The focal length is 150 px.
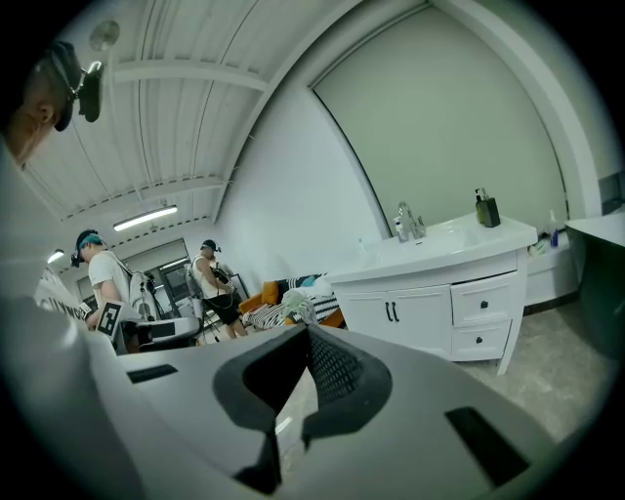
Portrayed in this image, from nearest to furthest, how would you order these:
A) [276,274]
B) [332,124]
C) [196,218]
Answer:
[332,124], [276,274], [196,218]

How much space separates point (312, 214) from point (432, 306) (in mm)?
1229

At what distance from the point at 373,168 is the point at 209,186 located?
2.573 m

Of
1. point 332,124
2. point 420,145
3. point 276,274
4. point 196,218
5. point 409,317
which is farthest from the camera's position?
point 196,218

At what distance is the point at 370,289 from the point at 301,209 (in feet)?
3.602

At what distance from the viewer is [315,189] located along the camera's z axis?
1.317m

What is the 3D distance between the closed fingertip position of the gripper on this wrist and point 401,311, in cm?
76.3

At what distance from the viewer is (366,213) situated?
1.094m

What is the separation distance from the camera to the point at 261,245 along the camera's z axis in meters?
2.283

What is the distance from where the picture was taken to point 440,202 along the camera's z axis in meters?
0.861

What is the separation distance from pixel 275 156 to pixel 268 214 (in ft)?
2.449

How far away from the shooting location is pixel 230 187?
243.2 cm

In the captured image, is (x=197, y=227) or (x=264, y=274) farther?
(x=197, y=227)

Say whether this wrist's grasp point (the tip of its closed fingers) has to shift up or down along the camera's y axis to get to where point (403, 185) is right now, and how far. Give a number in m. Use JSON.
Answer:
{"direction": "up", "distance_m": 0.595}

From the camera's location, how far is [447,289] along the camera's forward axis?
48.5cm

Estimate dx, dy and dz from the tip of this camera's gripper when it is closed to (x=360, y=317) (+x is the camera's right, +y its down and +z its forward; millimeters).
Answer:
(308, 351, 740)

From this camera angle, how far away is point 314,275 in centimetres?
164.2

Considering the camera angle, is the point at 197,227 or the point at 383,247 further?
the point at 197,227

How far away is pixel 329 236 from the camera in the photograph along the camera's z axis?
1395mm

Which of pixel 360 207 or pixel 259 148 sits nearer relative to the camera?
pixel 360 207

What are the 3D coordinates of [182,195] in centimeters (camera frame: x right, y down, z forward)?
(-248.8, -109.4, 214.7)

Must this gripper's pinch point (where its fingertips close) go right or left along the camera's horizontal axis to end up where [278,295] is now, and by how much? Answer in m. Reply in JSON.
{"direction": "left", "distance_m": 0.499}

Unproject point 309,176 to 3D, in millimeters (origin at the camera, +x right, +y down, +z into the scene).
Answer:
(-33, -735, 1308)

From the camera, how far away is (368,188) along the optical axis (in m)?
1.143

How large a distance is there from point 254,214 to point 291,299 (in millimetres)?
1482

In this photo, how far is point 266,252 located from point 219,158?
173.9cm

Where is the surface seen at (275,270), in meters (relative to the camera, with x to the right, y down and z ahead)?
(-0.573, 0.281, 2.243)
